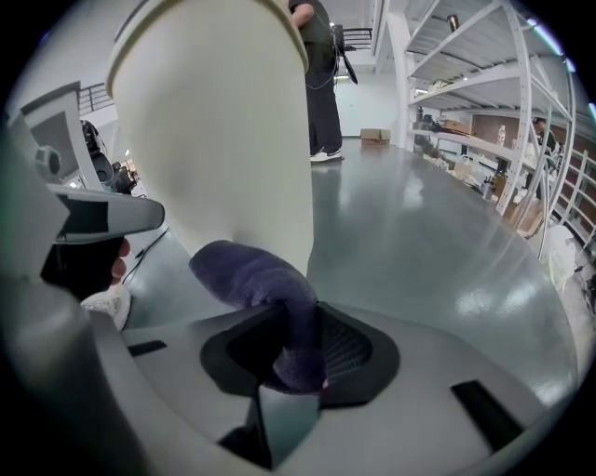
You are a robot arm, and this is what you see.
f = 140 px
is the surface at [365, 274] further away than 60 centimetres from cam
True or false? false
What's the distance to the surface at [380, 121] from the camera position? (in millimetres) 3674 millimetres
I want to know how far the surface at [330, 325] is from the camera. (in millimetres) 81 millimetres
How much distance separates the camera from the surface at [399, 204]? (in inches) 18.4 inches
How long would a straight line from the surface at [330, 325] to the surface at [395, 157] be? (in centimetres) 172.4 centimetres
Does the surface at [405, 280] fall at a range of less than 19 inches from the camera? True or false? true
